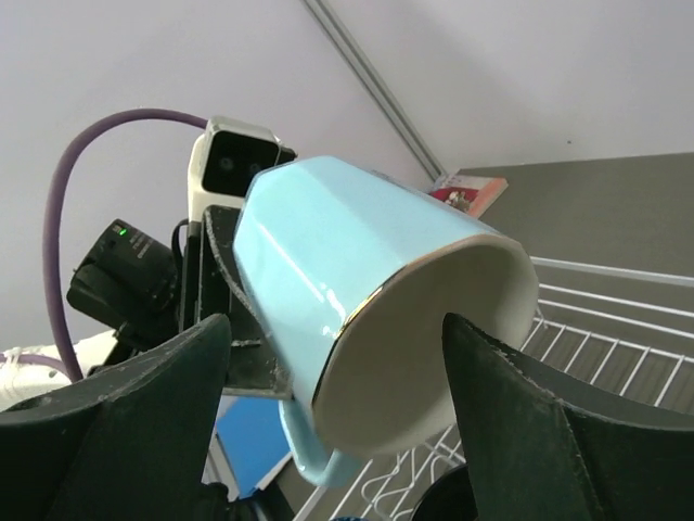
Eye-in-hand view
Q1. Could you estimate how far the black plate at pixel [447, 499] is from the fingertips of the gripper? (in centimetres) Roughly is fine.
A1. around 26 cm

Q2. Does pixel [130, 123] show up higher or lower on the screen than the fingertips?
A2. higher

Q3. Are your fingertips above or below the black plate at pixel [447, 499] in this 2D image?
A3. above

